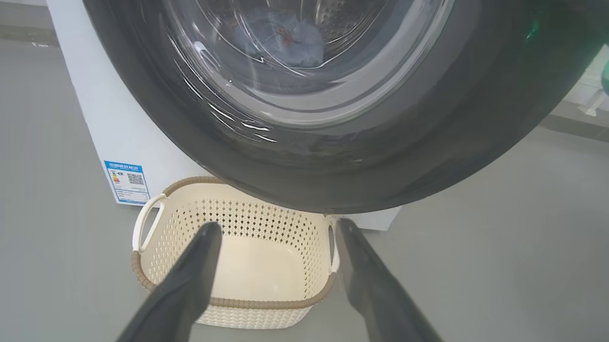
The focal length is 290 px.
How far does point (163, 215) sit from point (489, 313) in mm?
623

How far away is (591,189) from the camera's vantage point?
39.07 inches

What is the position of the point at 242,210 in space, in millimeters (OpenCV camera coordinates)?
(-116, 76, 532)

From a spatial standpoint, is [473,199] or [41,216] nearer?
[41,216]

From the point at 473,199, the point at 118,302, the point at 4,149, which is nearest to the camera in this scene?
the point at 118,302

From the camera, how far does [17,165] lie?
579 mm

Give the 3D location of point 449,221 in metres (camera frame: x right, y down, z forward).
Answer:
(0.362, 0.126, 0.728)

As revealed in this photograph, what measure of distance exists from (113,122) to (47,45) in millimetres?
936

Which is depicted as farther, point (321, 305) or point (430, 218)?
point (430, 218)

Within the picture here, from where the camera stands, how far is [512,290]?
0.602m

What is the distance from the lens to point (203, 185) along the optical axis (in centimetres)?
48.5

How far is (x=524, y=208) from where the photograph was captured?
32.70 inches

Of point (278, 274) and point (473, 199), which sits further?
point (473, 199)

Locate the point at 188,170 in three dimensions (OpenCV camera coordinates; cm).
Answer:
(-20.3, 0.0, 48.9)

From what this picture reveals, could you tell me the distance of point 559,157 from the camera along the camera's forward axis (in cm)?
112.5

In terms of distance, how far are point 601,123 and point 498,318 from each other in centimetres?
137.4

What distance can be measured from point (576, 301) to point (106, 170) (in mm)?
989

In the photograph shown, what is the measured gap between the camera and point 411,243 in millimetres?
644

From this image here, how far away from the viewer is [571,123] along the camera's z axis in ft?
4.350

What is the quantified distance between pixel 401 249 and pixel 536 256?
35.4 cm

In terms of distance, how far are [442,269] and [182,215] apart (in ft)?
1.751

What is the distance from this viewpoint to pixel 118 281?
450 mm

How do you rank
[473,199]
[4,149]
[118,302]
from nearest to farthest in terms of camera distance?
[118,302], [4,149], [473,199]
